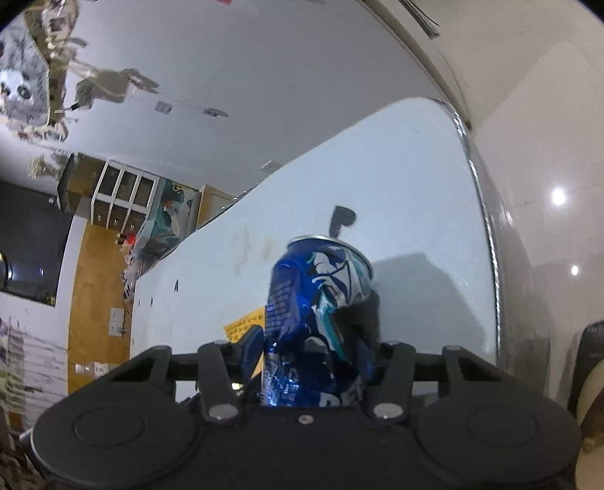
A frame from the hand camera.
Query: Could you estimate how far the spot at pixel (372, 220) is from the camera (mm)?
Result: ~182 mm.
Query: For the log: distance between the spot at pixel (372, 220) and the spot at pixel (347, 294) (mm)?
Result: ~86 mm.
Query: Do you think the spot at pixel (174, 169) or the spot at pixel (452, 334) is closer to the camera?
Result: The spot at pixel (452, 334).
